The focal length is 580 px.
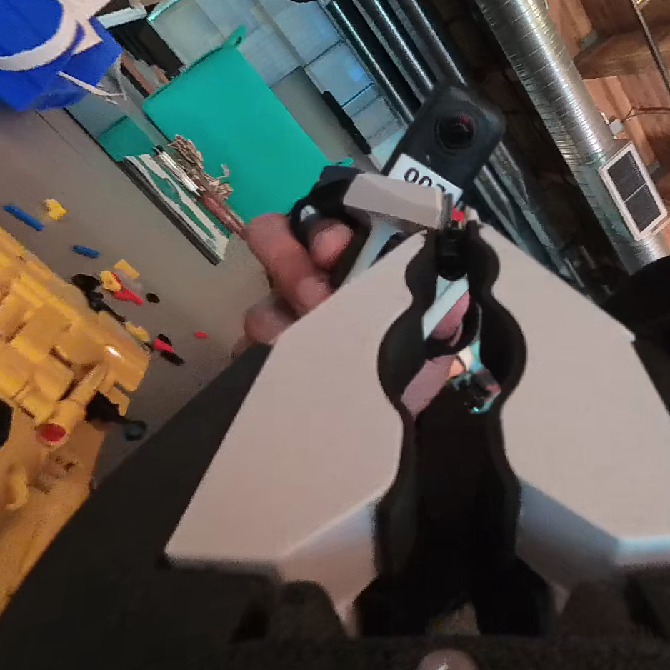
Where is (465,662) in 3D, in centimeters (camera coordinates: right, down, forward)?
(1.3, 2.9, 5.3)

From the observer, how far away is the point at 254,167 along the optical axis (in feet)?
4.674

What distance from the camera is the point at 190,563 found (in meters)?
0.071

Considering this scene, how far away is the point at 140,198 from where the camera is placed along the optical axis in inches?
28.46

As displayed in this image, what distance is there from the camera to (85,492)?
0.187 m

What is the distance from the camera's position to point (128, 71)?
2461mm

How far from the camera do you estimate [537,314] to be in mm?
96

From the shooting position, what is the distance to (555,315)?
3.74 inches

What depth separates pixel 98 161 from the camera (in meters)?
0.685

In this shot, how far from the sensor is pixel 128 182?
74.6 centimetres
